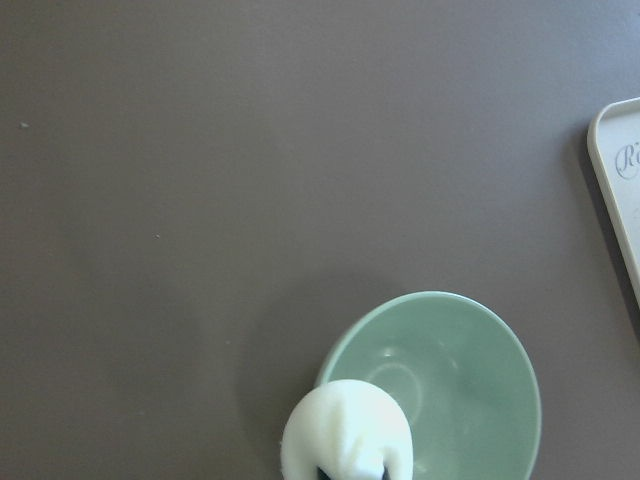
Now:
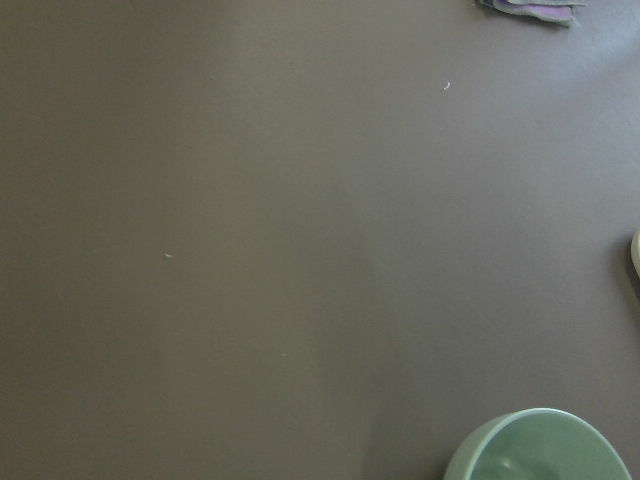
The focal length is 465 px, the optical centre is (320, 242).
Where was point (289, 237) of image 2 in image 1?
[171, 105]
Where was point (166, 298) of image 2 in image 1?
[20, 167]
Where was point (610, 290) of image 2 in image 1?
[557, 180]
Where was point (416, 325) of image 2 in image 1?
[320, 208]
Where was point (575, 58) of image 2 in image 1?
out of view
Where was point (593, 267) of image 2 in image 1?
[539, 154]
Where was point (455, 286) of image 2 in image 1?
[370, 168]
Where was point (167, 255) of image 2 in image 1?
[22, 120]
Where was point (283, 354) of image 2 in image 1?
[159, 233]
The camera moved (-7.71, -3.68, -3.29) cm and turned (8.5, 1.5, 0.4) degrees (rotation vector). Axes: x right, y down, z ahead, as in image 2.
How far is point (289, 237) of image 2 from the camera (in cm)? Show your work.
Match in image 1: (171, 105)
Lens distortion: small
Without the rotation = (171, 105) rotated by (-8.5, -1.5, -0.4) degrees = (162, 178)
Parallax in x = 162 - 289 = -127 px
Pixels from centre = 162 - 320 = -158 px
Depth = (focal length × move right - pixels from centre × move ahead) / parallax = (465 × (-7.71) - (-158) × (-3.29)) / (-127) = (-3585.15 - 519.82) / (-127) = -4104.97 / (-127) = 32.3 cm
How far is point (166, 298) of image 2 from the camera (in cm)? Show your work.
Match in image 1: (20, 167)
Lens distortion: small
Without the rotation = (20, 167) rotated by (-8.5, -1.5, -0.4) degrees = (6, 238)
Parallax in x = 6 - 166 = -160 px
Pixels from centre = 6 - 320 = -314 px
Depth = (focal length × move right - pixels from centre × move ahead) / parallax = (465 × (-7.71) - (-314) × (-3.29)) / (-160) = (-3585.15 - 1033.06) / (-160) = -4618.21 / (-160) = 28.9 cm
